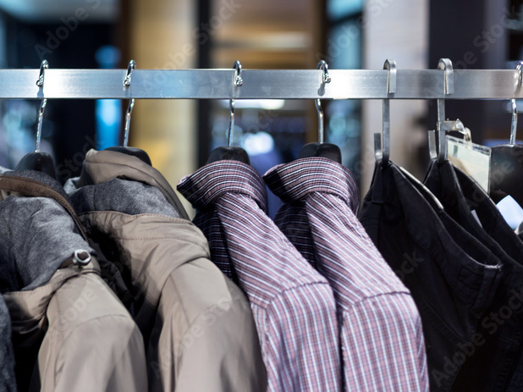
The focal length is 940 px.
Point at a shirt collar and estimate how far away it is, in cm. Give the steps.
Location: (312, 180)
Edge pixels: (265, 175), (355, 184)
Apparent span = √((355 - 265)² + (184 - 175)²) = 90 px
Physical span ≈ 9.3 cm
Distance from the camera = focal length · physical span / apparent span = 940 · 9.3 / 90 = 97.1 cm
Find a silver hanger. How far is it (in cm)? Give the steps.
Location: (386, 133)
Edge pixels: (382, 162), (392, 59)
Apparent span = √((392 - 382)² + (162 - 59)²) = 103 px
Physical span ≈ 11.6 cm
Distance from the camera = focal length · physical span / apparent span = 940 · 11.6 / 103 = 105.9 cm
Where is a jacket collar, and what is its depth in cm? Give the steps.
Location: (127, 171)
Edge pixels: (85, 157), (184, 207)
Apparent span = √((184 - 85)² + (207 - 157)²) = 111 px
Physical span ≈ 11.6 cm
Distance from the camera = focal length · physical span / apparent span = 940 · 11.6 / 111 = 98.2 cm
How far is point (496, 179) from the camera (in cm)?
106.0
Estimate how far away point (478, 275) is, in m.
0.898
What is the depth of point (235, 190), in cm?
94.8
